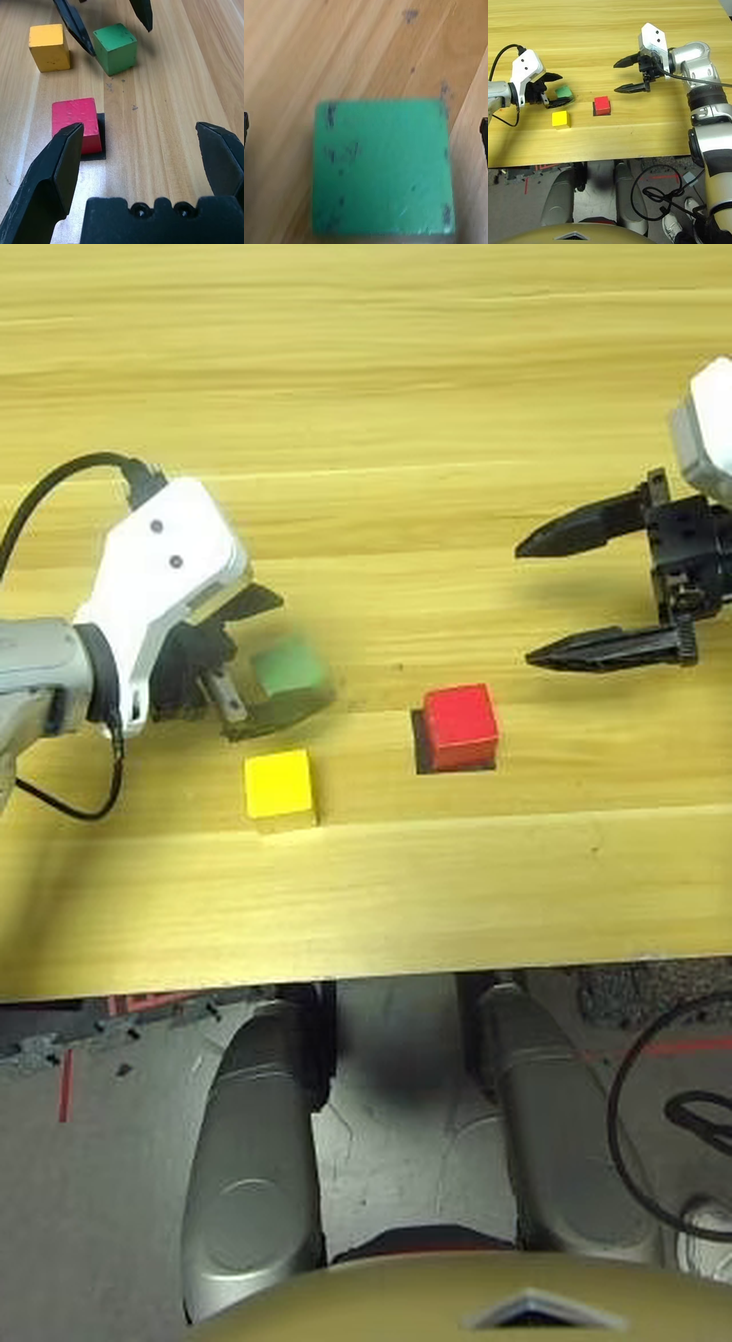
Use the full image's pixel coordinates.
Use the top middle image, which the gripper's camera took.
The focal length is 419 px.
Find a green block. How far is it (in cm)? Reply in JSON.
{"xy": [382, 165], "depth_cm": 11.8}
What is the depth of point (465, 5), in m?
0.18
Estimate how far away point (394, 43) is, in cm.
17.8
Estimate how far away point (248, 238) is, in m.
0.15
